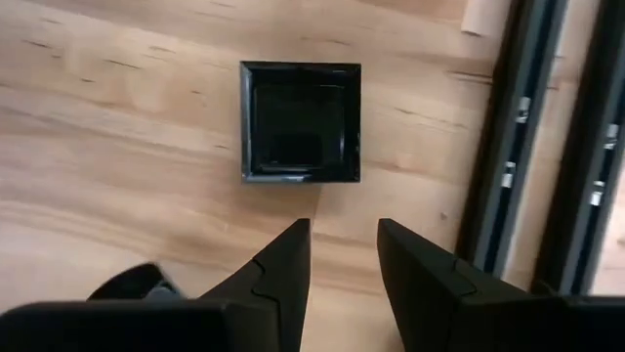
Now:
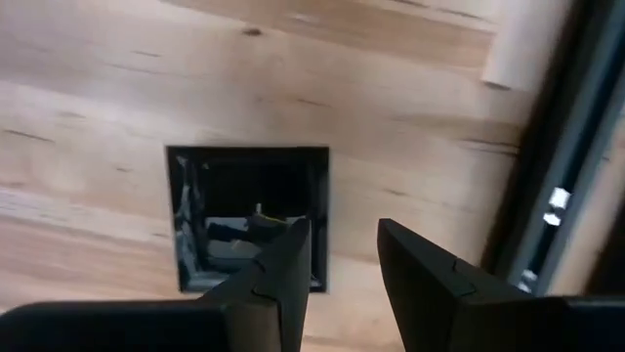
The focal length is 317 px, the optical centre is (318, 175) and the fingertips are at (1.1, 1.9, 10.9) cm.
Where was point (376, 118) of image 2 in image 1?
[388, 54]
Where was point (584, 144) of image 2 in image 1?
[533, 77]
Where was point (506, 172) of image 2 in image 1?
[485, 97]
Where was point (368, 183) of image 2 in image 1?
[386, 103]
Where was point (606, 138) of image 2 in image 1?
[547, 73]
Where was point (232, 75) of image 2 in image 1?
[281, 20]
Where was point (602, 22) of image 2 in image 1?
out of view
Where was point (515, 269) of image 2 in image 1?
[497, 172]
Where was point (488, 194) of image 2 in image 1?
[474, 113]
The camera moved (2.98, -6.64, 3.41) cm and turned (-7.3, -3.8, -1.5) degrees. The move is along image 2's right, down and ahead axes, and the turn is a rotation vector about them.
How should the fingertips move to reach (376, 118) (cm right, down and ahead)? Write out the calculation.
Same point in image 1: (388, 54)
Lens distortion: small
Corrected for the turn = (388, 54) rotated by (7.3, 3.8, 1.5) degrees = (419, 5)
Disparity in y = 5 - 118 = -113 px
Pixels from centre = 5 - 175 = -170 px
Depth = (focal length · move down - pixels from centre · move ahead) / disparity = (317 · (-6.64) - (-170) · 3.41) / (-113) = (-2104.88 - (-579.7)) / (-113) = -1525.18 / (-113) = 13.5 cm
Right of the camera = (x - centre x) · depth / focal length = (376 - 318) · 13.5 / 317 = 2.5 cm
Down from the camera = (y - centre y) · depth / focal length = (118 - 175) · 13.5 / 317 = -2.4 cm
From the fingertips = (right, down, depth) - fingertips = (2.5, -2.4, 13.5) - (1.1, 1.9, 10.9) = (1.4, -4.3, 2.6) cm
Is that point where the fingertips would close? no
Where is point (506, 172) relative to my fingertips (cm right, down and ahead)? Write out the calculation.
Same point in image 1: (485, 97)
Lens distortion: small
Corrected for the turn = (485, 97) rotated by (7.3, 3.8, 1.5) degrees = (523, 54)
Disparity in y = 54 - 172 = -118 px
Pixels from centre = 54 - 175 = -121 px
Depth = (focal length · move down - pixels from centre · move ahead) / disparity = (317 · (-6.64) - (-121) · 3.41) / (-118) = (-2104.88 - (-412.61)) / (-118) = -1692.27 / (-118) = 14.3 cm
Right of the camera = (x - centre x) · depth / focal length = (506 - 318) · 14.3 / 317 = 8.5 cm
Down from the camera = (y - centre y) · depth / focal length = (172 - 175) · 14.3 / 317 = -0.1 cm
From the fingertips = (right, down, depth) - fingertips = (8.5, -0.1, 14.3) - (1.1, 1.9, 10.9) = (7.4, -2.0, 3.4) cm
Is that point where the fingertips would close? no
